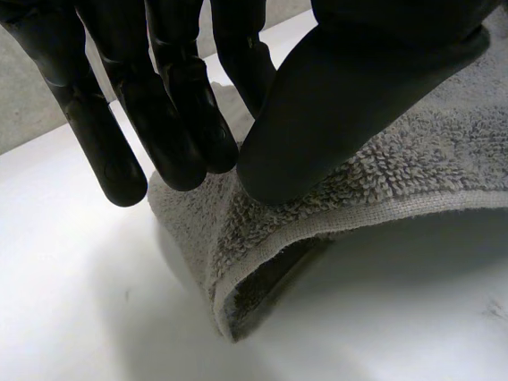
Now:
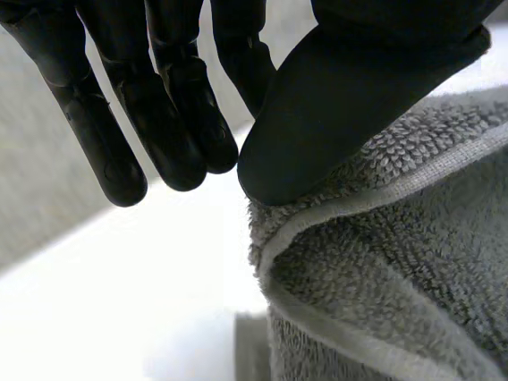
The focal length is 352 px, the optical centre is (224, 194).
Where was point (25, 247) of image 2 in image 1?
out of view
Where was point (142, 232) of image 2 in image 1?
[42, 169]
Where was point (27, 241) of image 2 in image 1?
out of view
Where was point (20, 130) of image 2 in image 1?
out of view
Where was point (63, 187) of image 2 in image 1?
out of view
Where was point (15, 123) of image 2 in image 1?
out of view
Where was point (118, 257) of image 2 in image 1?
[9, 193]
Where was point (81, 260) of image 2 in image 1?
out of view
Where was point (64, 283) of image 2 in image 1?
out of view
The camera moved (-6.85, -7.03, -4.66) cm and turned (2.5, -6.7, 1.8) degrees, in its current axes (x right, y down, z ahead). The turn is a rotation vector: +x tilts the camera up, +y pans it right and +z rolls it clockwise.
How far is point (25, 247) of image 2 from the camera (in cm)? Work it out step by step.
Match in image 1: out of view, so can't triangulate
Estimated depth: about 64.8 cm
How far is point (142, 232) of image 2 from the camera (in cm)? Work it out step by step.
Match in image 1: (42, 169)
Lens distortion: small
Without the rotation = (42, 169) rotated by (-2.5, 6.7, -1.8) degrees = (91, 190)
Parallax in x = 91 - 142 = -51 px
Pixels from centre = 91 - 224 = -133 px
Depth = (focal length * move right - pixels from centre * move ahead) / parallax = (352 * (-6.85) - (-133) * (-4.66)) / (-51) = (-2411.2 - 619.78) / (-51) = -3030.98 / (-51) = 59.4 cm
